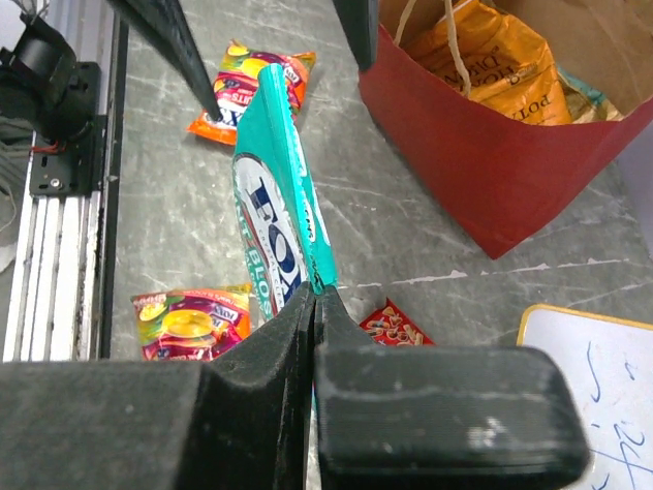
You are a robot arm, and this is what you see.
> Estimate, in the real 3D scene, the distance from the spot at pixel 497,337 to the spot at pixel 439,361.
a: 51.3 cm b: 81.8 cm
a
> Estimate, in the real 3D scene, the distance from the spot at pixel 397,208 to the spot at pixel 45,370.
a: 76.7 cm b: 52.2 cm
b
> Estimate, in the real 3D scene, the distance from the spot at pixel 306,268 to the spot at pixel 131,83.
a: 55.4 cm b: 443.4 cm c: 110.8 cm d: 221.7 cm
a
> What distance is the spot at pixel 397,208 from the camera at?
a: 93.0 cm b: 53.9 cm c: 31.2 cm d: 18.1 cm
b
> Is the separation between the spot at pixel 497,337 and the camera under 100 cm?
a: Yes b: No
a
